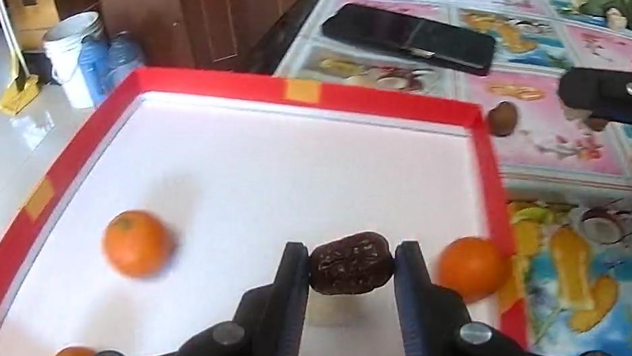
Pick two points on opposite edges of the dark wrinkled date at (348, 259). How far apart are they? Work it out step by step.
True size: about 1.8 cm
Edge pixels: (342, 238), (358, 295)
Size in the image = sqrt((358 - 342)^2 + (295 - 238)^2) = 59 px
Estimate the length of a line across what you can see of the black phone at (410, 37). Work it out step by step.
True size: about 17.3 cm
Edge pixels: (326, 18), (494, 57)
Size in the image = sqrt((494 - 326)^2 + (57 - 18)^2) = 172 px
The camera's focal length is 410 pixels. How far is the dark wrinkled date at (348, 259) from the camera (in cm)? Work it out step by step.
Distance from the camera = focal length * true size / size in the image = 410 * 1.8 / 59 = 12.5 cm
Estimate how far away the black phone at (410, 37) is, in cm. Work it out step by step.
Distance from the camera = focal length * true size / size in the image = 410 * 17.3 / 172 = 41.2 cm
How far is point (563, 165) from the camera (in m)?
0.276
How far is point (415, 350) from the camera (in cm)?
8.1
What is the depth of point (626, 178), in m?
0.263
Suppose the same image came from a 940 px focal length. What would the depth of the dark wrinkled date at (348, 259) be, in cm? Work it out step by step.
Distance from the camera = focal length * true size / size in the image = 940 * 1.8 / 59 = 28.7 cm
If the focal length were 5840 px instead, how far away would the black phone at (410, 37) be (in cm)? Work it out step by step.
Distance from the camera = focal length * true size / size in the image = 5840 * 17.3 / 172 = 587.4 cm
